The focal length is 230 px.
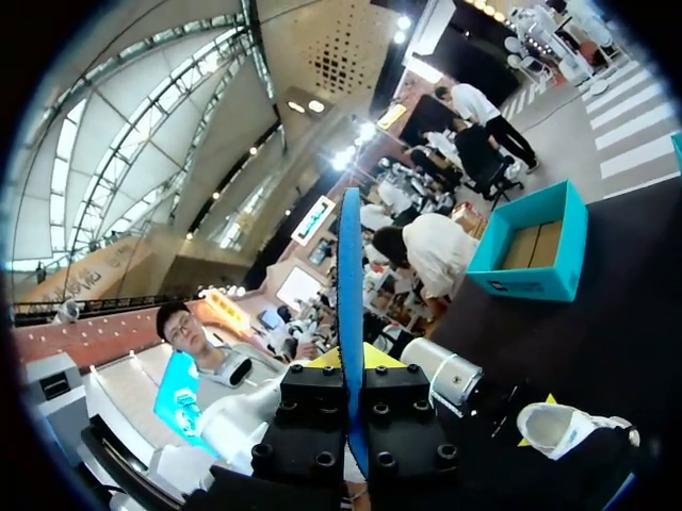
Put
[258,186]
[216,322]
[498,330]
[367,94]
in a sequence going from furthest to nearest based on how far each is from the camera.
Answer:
[258,186] → [367,94] → [216,322] → [498,330]

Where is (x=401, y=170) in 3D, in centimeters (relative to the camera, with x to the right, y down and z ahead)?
(89.7, -182.0, 416.4)

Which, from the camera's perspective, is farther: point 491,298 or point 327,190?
point 327,190

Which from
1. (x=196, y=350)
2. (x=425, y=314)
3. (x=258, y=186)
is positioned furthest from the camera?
(x=258, y=186)

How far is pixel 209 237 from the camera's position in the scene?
5395 mm

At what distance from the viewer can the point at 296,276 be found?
6.696 meters

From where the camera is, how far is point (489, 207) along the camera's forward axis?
2.689 meters

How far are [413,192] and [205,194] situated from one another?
5.128m

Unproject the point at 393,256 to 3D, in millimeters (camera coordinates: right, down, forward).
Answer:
(228, -36, 1355)

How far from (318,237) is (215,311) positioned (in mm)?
3766

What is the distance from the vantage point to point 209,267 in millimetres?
5698

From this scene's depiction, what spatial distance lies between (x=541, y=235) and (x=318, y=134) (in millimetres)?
6583

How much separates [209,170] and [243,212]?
1.891 meters

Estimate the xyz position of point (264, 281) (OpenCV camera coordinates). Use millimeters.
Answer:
(-2978, 639, 6887)

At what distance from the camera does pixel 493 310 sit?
634 millimetres

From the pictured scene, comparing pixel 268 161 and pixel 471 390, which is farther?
pixel 268 161

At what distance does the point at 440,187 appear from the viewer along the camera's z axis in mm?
4358

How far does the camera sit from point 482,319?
2.168ft

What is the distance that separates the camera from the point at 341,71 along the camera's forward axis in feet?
14.515

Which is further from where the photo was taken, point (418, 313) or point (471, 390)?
point (418, 313)

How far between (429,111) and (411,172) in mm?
2307

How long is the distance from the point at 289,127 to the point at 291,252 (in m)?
3.982

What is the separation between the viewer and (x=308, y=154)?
612.5 cm
